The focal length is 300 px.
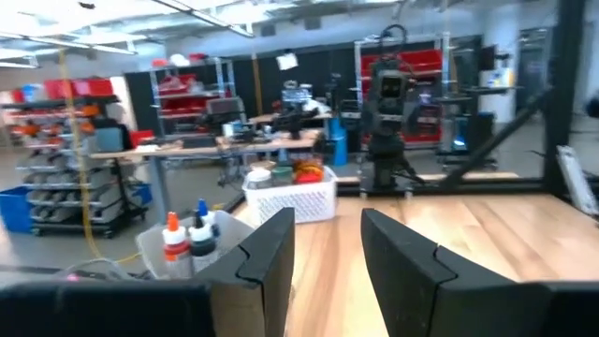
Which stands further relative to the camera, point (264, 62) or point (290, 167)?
point (264, 62)

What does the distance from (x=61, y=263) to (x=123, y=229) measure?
0.563 m

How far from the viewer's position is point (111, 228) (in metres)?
2.699

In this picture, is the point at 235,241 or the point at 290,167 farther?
the point at 290,167

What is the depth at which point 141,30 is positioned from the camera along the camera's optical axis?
479.2 cm

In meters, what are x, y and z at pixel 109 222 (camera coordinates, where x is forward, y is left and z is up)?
(2.689, 1.718, -0.458)

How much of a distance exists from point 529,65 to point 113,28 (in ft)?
19.382

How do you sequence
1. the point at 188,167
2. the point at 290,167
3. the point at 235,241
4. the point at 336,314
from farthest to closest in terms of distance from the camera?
the point at 188,167 > the point at 290,167 > the point at 235,241 > the point at 336,314

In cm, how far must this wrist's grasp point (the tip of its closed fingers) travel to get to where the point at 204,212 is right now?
37.9

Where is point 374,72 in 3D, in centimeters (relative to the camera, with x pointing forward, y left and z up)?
(59.0, -14.2, 19.2)

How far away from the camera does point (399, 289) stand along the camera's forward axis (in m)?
0.075

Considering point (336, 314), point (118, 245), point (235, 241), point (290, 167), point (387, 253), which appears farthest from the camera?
point (118, 245)

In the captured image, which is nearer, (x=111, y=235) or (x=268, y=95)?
(x=111, y=235)

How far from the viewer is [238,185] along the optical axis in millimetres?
3621

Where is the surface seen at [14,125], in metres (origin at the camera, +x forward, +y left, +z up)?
(2.773, 2.656, 0.418)

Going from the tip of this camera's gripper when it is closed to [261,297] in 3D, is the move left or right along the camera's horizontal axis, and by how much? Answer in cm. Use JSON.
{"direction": "left", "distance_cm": 1.8}

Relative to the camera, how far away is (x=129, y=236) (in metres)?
2.702

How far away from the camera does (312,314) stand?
0.372 metres

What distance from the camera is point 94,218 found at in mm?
2658

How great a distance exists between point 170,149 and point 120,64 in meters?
3.546

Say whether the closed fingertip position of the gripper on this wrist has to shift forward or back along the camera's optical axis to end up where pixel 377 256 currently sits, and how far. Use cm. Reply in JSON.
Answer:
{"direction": "back", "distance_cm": 2.1}

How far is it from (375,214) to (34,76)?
624.2cm

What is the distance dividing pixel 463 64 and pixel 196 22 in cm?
407.4

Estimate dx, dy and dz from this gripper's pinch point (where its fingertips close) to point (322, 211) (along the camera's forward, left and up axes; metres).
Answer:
(0.521, -0.032, -0.064)

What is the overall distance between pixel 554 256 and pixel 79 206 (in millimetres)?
3253

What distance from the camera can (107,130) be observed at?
2.364 m

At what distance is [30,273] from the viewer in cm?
221.0
